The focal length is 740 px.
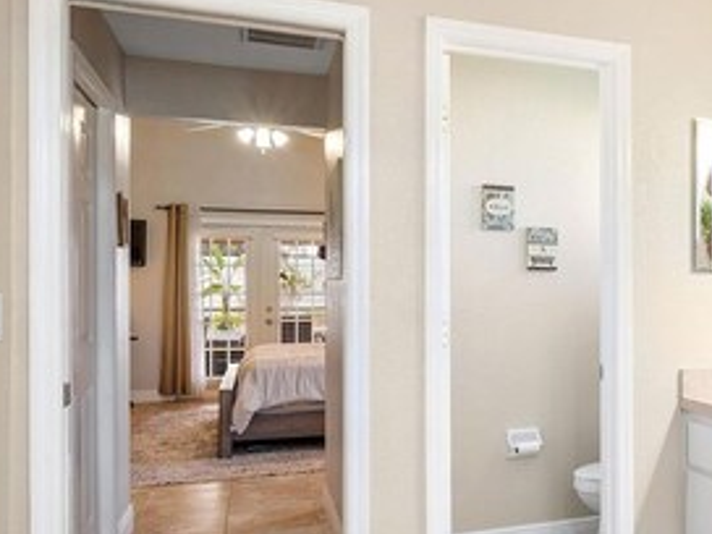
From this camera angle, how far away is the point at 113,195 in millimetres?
3740

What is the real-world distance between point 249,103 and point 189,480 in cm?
244

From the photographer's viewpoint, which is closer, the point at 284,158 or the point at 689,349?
the point at 689,349

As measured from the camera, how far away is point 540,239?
3430mm

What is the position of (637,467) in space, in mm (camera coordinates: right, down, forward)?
(1016, 732, 2497)

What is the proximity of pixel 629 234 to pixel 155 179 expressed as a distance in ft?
23.4

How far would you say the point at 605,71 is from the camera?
2547 mm

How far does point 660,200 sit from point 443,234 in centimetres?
83

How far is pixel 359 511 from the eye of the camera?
2.35 metres

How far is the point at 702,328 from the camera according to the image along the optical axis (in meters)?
2.53

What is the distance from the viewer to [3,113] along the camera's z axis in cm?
226

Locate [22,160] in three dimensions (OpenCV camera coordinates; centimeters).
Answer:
(-86, -28, 231)

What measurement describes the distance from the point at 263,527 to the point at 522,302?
184 centimetres

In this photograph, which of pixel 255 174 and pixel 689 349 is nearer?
pixel 689 349

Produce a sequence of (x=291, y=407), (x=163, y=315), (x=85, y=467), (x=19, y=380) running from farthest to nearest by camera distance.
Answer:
(x=163, y=315), (x=291, y=407), (x=85, y=467), (x=19, y=380)

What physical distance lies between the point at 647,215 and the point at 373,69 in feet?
3.54

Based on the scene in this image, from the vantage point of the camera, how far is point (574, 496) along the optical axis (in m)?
3.42

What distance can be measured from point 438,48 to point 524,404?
177 cm

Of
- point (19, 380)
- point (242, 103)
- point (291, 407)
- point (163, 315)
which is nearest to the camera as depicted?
point (19, 380)

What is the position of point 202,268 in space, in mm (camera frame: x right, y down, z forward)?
(-1601, 34, 9041)

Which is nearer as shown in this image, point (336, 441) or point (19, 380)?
point (19, 380)

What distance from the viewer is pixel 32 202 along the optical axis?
231 cm

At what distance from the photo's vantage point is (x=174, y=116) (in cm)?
464
